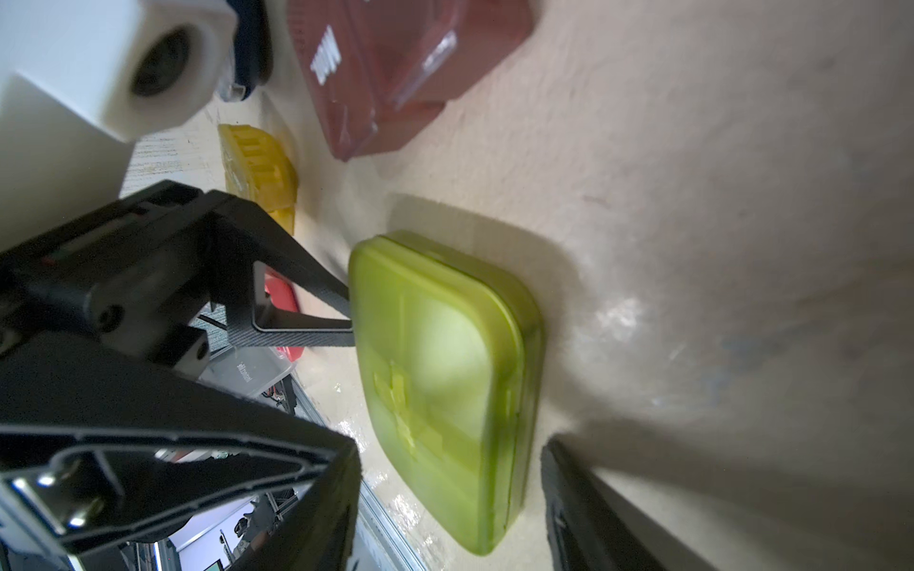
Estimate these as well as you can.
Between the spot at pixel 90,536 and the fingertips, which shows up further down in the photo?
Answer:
the spot at pixel 90,536
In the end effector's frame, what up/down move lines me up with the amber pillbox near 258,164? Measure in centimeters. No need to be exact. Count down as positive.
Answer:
-7
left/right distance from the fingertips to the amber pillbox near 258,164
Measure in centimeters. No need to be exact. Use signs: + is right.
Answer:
-10
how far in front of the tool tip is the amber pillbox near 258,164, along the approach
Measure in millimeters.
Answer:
108
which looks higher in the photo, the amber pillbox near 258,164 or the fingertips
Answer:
the amber pillbox near 258,164
